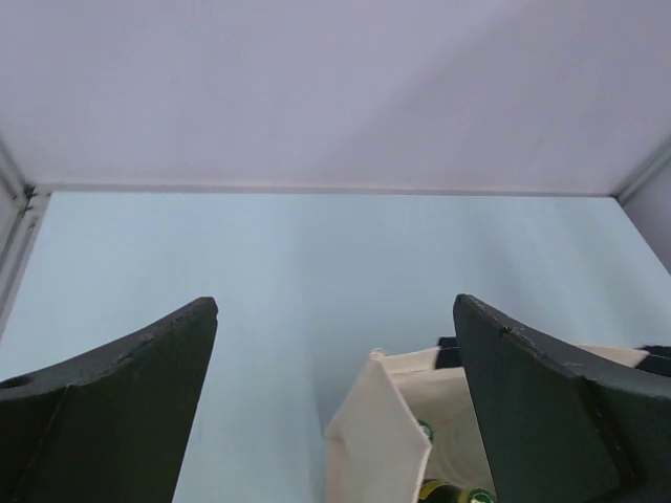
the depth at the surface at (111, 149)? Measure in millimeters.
Maybe 625mm.

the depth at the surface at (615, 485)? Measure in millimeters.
Maybe 67mm.

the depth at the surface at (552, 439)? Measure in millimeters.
Maybe 82mm.

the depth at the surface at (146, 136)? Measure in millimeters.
Maybe 615mm.

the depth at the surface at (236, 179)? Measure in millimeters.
Maybe 711mm.

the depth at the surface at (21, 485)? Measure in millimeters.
Maybe 63mm.

